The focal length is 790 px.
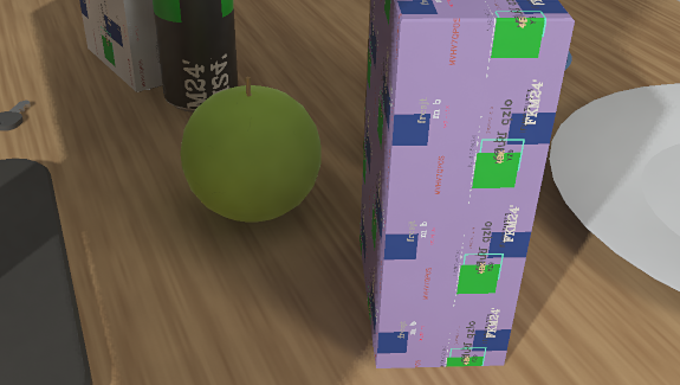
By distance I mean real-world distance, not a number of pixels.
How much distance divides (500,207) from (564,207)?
0.560ft

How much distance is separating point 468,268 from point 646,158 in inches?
9.22

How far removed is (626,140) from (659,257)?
0.417ft

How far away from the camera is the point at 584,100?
0.58m

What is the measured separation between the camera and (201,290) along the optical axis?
39.4cm

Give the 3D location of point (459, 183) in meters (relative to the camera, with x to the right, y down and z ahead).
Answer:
(0.045, -0.004, 0.298)

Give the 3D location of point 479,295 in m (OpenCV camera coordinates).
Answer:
(0.059, 0.043, 0.331)

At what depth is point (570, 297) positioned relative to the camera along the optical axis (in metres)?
0.40

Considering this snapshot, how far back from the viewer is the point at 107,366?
350 mm

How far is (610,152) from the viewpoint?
0.50m

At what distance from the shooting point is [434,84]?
0.28m

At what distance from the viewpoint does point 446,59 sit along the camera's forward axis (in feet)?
0.89

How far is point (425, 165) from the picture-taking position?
293 millimetres

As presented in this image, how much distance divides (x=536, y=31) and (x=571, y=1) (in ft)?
1.69
